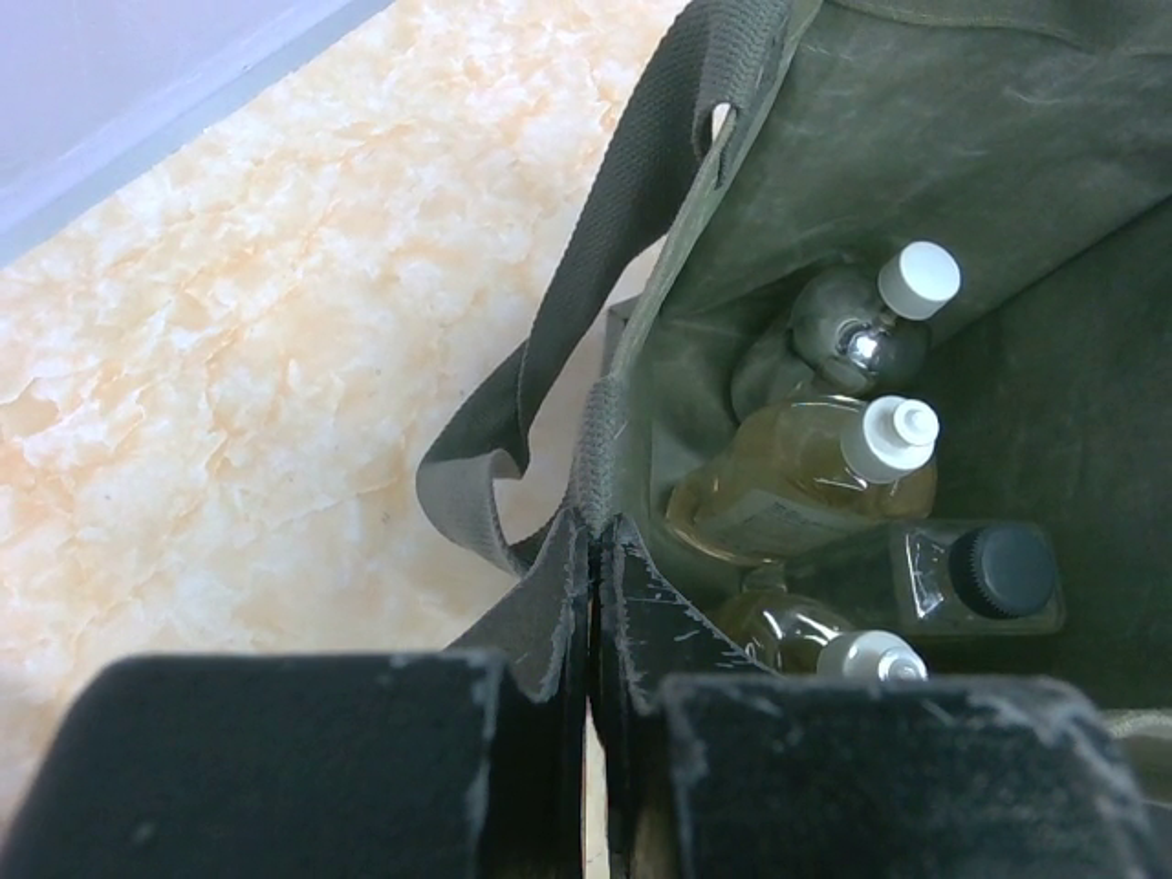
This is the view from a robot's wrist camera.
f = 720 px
**Question:** teleop here, will the black cap fit between the pads at 2 inches open? Write 1 for yes and 0 for no.
**Answer:** 1

**Question:** camera to the canvas bag distance pls
(Unit: inches) No need to be exact.
**Answer:** 11

**Question:** Give the 3D distance separating the canvas bag at pixel x=995, y=129 and the black cap at pixel x=1002, y=566. (Unit: inches) No need to be exact.
**Answer:** 7

